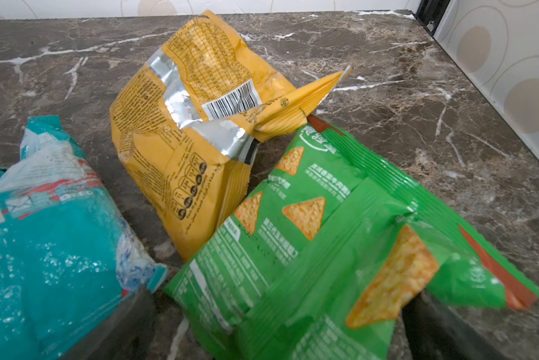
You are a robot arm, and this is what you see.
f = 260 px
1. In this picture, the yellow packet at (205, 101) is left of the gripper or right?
left
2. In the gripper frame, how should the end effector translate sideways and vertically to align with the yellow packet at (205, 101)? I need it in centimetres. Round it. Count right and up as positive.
[-4, 4]
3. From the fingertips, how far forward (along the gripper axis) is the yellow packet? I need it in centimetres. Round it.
9
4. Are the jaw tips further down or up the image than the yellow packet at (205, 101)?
down
